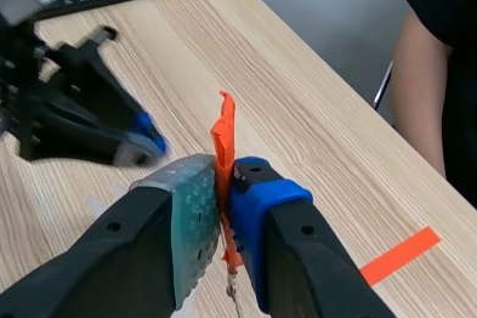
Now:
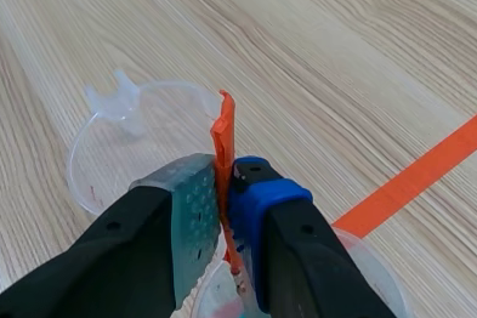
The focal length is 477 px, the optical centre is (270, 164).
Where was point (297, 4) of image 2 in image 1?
[252, 140]
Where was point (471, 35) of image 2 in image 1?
[375, 198]
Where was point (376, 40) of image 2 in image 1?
[308, 186]
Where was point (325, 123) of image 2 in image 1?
hidden
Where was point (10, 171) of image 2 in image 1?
out of view
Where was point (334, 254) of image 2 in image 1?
on the gripper
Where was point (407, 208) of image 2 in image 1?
out of view
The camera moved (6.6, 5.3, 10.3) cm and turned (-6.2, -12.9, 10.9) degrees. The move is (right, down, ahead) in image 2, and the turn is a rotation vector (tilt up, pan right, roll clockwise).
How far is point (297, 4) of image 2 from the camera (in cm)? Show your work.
In image 1: (252, 140)
Lens distortion: small
Corrected for the turn = (252, 140) rotated by (6.2, 12.9, -10.9) degrees = (351, 81)
Shift in y = 81 - 4 = 77 px
Pixels from centre = 81 - 164 = -83 px
Depth = (focal length * move down - pixels from centre * move ahead) / shift = (477 * 5.3 - (-83) * 10.3) / 77 = (2528.1 - (-854.9)) / 77 = 3383 / 77 = 43.9 cm
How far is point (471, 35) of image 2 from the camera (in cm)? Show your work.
In image 1: (375, 198)
Lens distortion: small
Corrected for the turn = (375, 198) rotated by (6.2, 12.9, -10.9) degrees = (495, 114)
Shift in y = 114 - 35 = 79 px
Pixels from centre = 114 - 164 = -50 px
Depth = (focal length * move down - pixels from centre * move ahead) / shift = (477 * 5.3 - (-50) * 10.3) / 79 = (2528.1 - (-515)) / 79 = 3043.1 / 79 = 38.5 cm
